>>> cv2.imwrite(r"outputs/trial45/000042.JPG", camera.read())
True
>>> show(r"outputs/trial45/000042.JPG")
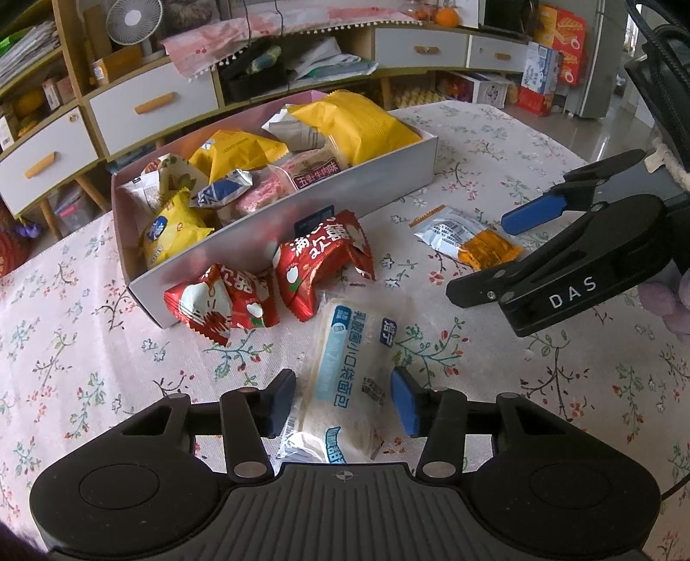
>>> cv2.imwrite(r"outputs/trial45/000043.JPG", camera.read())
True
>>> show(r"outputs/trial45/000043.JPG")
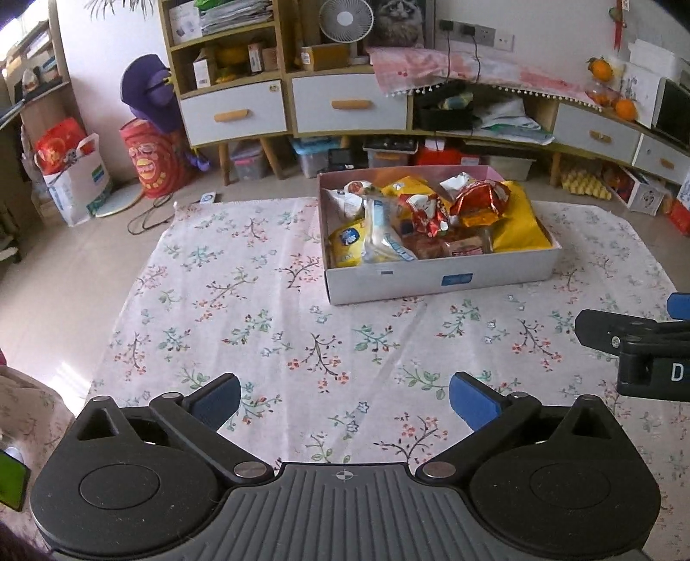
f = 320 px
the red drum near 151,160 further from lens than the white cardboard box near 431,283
yes
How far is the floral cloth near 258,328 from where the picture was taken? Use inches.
roughly 11.7 inches
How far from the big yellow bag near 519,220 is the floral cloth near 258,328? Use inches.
roughly 11.2 inches
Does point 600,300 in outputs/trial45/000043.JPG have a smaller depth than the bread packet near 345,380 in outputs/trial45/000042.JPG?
no
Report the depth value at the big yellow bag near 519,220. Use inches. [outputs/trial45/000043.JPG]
roughly 11.4 inches
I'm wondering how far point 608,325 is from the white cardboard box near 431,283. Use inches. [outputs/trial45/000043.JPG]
roughly 7.4 inches
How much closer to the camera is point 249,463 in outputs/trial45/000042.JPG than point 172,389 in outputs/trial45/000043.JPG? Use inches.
7.6 inches
